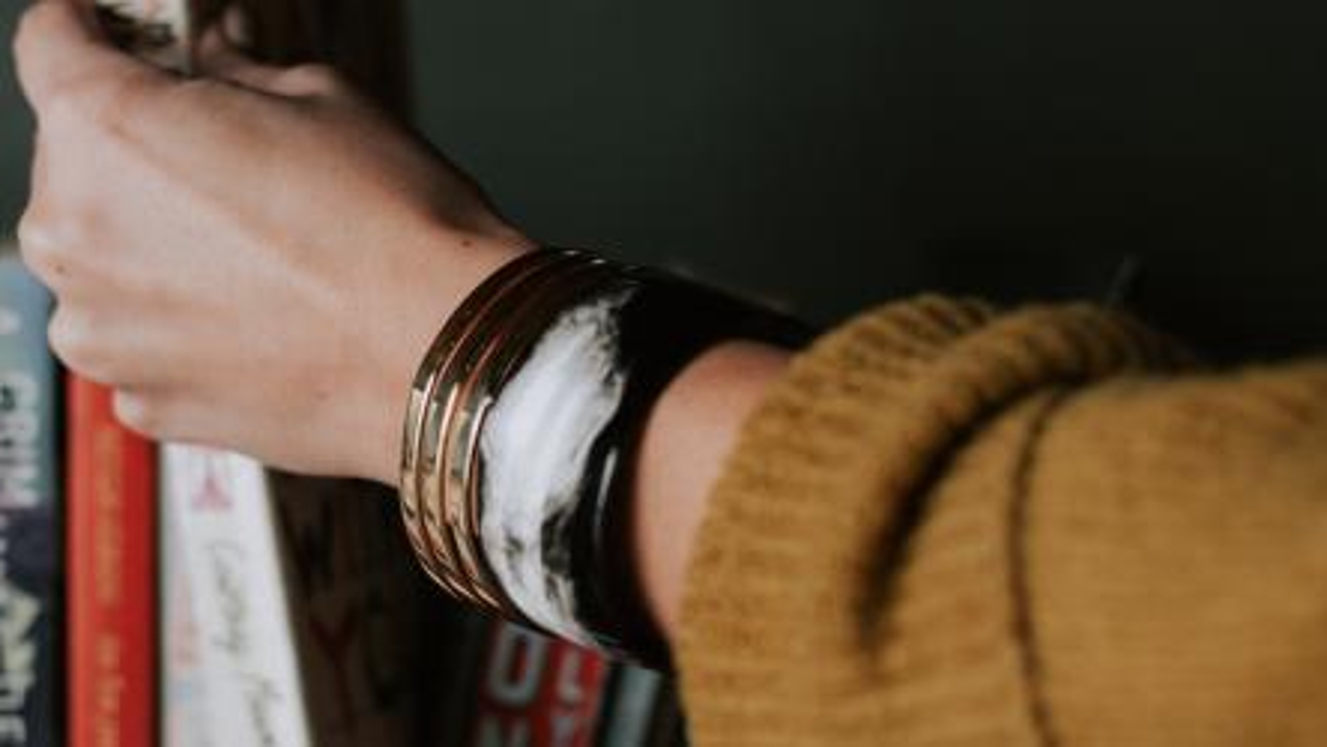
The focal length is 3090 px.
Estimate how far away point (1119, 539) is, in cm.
47.7
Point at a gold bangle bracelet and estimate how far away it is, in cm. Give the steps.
Location: (437, 413)
Opposite edges: (422, 569), (512, 261)
Apparent span = sqrt((512 - 422)^2 + (569 - 261)^2) = 321 px
Real span: about 6.1 cm
Distance = focal length * real span / apparent span = 3090 * 6.1 / 321 = 58.7 cm
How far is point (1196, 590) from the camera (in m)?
0.468
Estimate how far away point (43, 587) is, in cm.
75.8
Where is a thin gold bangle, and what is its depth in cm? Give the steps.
Location: (476, 407)
Opposite edges: (455, 572), (560, 264)
Apparent span = sqrt((560 - 455)^2 + (572 - 264)^2) = 325 px
Real span: about 6.1 cm
Distance = focal length * real span / apparent span = 3090 * 6.1 / 325 = 58.0 cm
